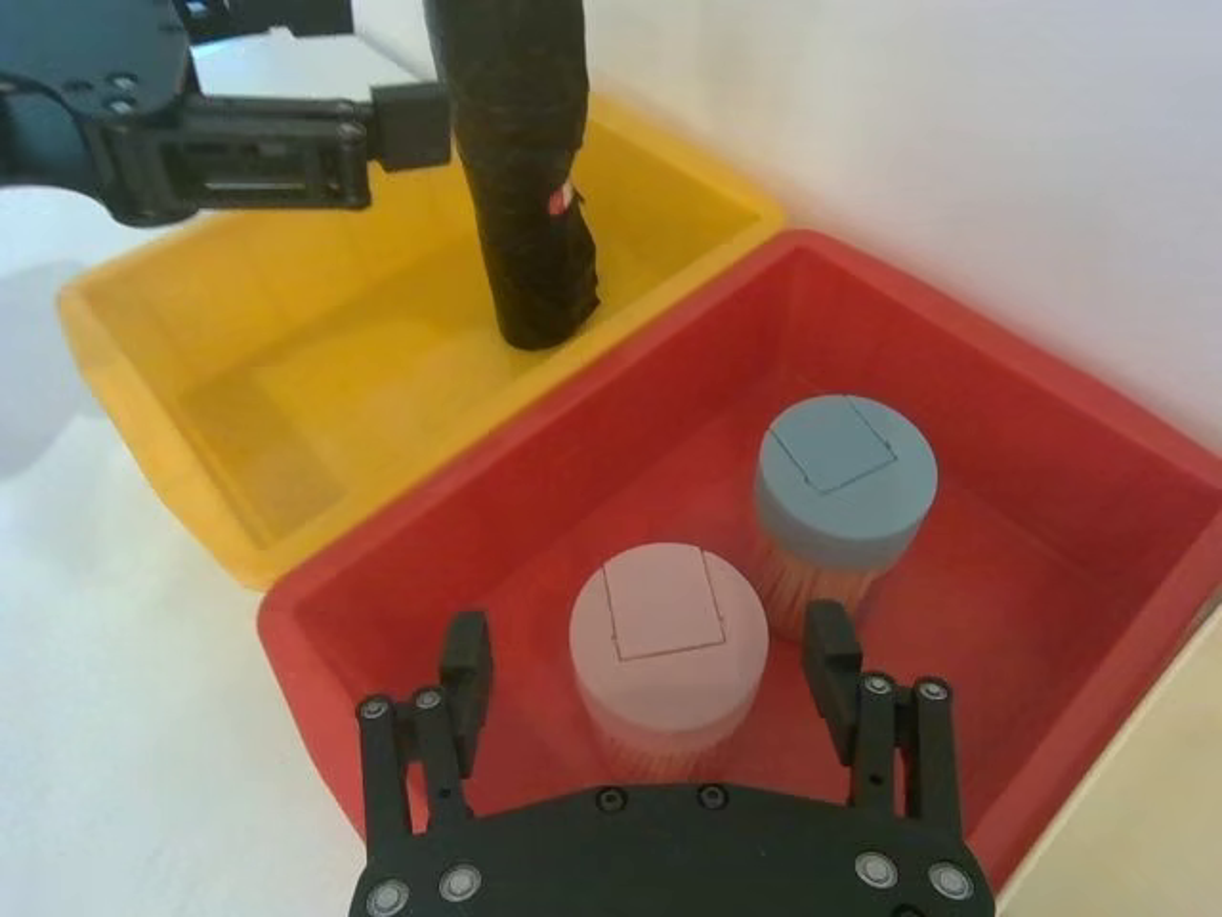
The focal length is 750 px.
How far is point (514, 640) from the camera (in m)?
0.275
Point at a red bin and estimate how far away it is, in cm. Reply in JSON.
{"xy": [1072, 518], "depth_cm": 26.4}
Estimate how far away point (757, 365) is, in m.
0.320
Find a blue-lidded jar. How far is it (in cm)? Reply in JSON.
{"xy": [846, 478], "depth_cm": 20.7}
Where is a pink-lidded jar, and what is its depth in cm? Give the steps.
Position in the image: (671, 606)
Edge pixels: (669, 543), (669, 755)
Span in the image = 755 − 543 = 212 px
Real span ≈ 5.4 cm
Depth = focal length × real span ÷ span in the image = 750 × 5.4 ÷ 212 = 19.1 cm
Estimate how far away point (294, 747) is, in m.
0.266
